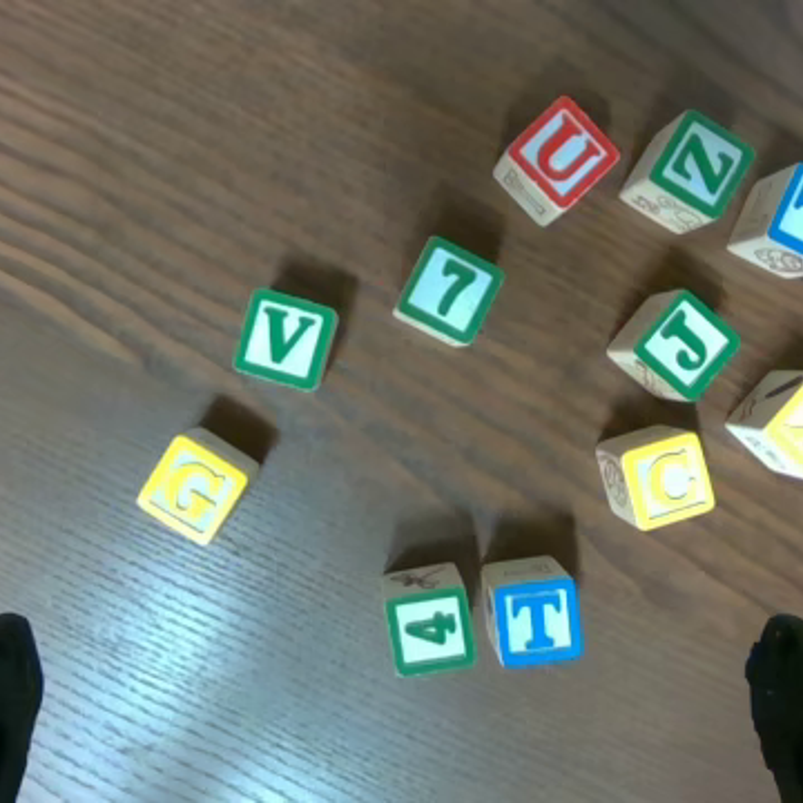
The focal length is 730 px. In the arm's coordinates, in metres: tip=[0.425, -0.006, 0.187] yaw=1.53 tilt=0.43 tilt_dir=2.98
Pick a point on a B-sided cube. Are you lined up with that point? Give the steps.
B-sided cube: pixel (797, 422)
Where the gripper would land: (358, 471)
Gap right in the image ≈ 0.159 m
Gap up in the image ≈ 0.024 m
Image right, in the arm's axes = (cos(yaw), sin(yaw)) = (cos(1.53), sin(1.53)) = (0.041, 0.999)
Image up, in the arm's axes = (-sin(yaw), cos(yaw)) = (-0.999, 0.041)
Move = gap right × image right + gap up × image up = 0.159 × (0.041, 0.999) + 0.024 × (-0.999, 0.041) = (-0.017, 0.160) m
Target = tip + move = (0.425, -0.006) + (-0.017, 0.160) = (0.408, 0.154) m
Distance to move = √((-0.017)² + 0.160²) = 0.161 m
Lined up (within 0.02 m)? 0.161 ≥ 0.02, so no
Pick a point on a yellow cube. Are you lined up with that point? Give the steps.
Yellow cube: pixel (201, 476)
Where the gripper would land: (358, 471)
Gap right in the image ≈ -0.056 m
Gap up in the image ≈ 0.002 m
Image right, in the arm's axes = (cos(yaw), sin(yaw)) = (cos(1.53), sin(1.53)) = (0.041, 0.999)
Image up, in the arm's axes = (-sin(yaw), cos(yaw)) = (-0.999, 0.041)
Move = gap right × image right + gap up × image up = -0.056 × (0.041, 0.999) + 0.002 × (-0.999, 0.041) = (-0.004, -0.056) m
Target = tip + move = (0.425, -0.006) + (-0.004, -0.056) = (0.421, -0.062) m
Distance to move = √((-0.004)² + (-0.056)²) = 0.056 m
Lined up (within 0.02 m)? 0.056 ≥ 0.02, so no
